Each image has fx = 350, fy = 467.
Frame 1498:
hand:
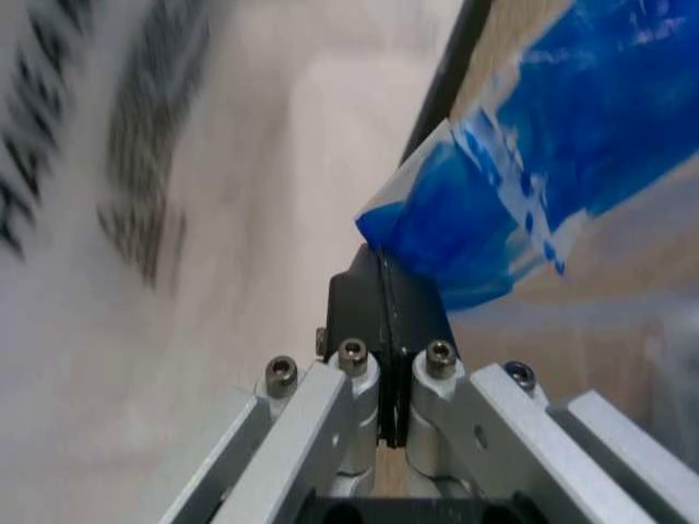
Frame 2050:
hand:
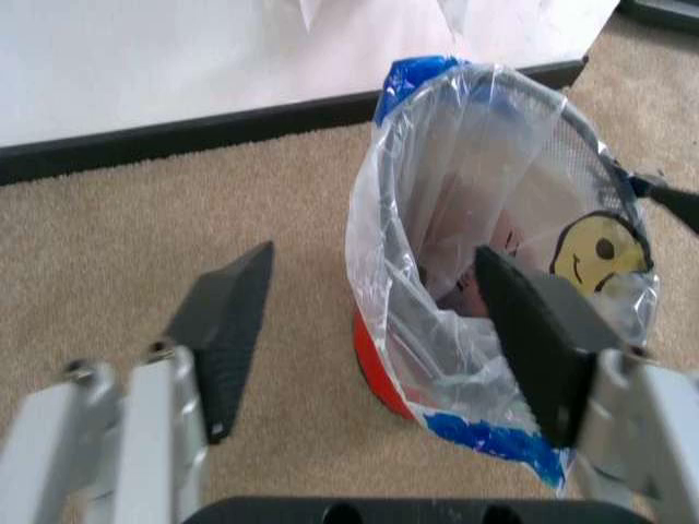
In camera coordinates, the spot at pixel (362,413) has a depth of 47.6 cm.
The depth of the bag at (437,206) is 38.0 cm.
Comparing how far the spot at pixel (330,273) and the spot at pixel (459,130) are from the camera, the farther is the spot at pixel (330,273).
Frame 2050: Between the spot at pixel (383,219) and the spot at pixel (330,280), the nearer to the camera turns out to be the spot at pixel (383,219).
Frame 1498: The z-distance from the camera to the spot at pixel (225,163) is 22.3 cm.
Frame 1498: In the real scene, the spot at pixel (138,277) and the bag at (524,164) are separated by 17.0 cm, point to point.
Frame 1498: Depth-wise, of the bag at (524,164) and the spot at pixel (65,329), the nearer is the bag at (524,164).
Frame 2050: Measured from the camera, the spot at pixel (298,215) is 56.1 cm away.
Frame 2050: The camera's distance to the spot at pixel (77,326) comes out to 45.4 cm.
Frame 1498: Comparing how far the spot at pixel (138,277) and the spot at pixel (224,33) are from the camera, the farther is the spot at pixel (224,33).
